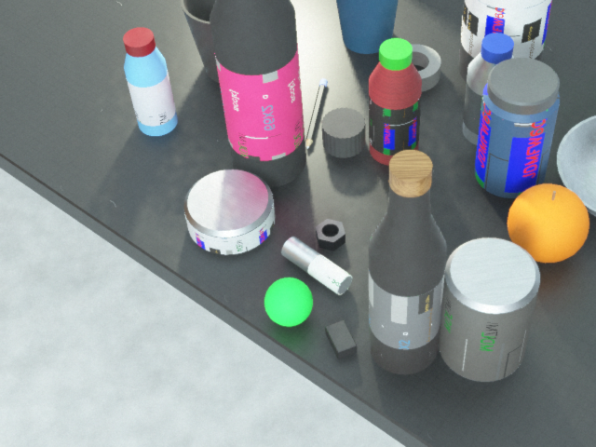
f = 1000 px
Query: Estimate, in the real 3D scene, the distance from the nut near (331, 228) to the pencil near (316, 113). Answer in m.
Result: 0.157 meters
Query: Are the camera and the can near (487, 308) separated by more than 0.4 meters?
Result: yep
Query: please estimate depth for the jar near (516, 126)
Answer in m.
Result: 0.893 meters
